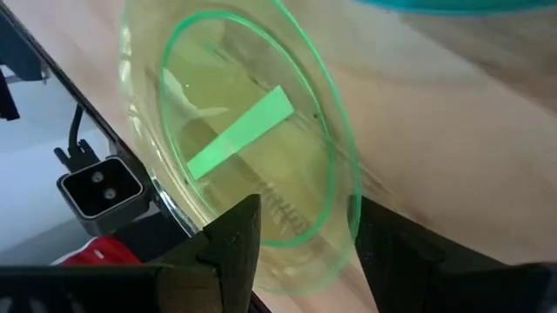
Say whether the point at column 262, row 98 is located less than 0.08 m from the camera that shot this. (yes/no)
No
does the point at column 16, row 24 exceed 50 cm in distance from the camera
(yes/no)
No
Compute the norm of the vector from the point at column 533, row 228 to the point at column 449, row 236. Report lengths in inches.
Approx. 0.9 in
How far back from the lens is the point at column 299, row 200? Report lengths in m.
Approx. 0.131 m
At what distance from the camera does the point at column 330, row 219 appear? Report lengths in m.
Approx. 0.123 m
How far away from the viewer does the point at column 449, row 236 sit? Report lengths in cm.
Approx. 9.3 cm
